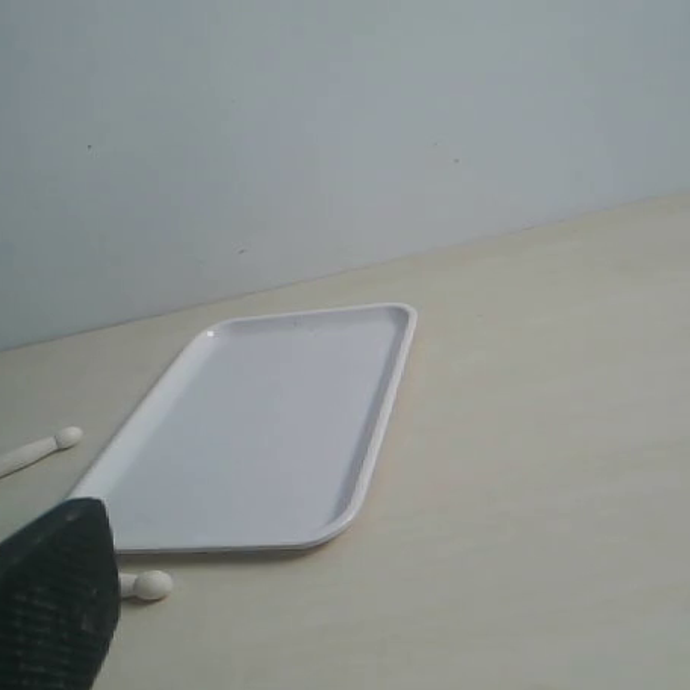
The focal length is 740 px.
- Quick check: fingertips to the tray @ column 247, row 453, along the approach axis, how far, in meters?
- 0.330 m.
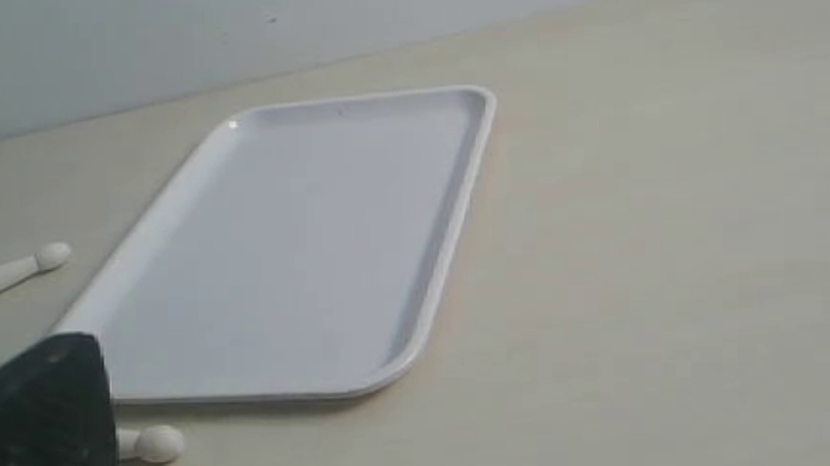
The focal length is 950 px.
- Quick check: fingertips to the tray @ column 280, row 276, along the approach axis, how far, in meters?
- 0.330 m.
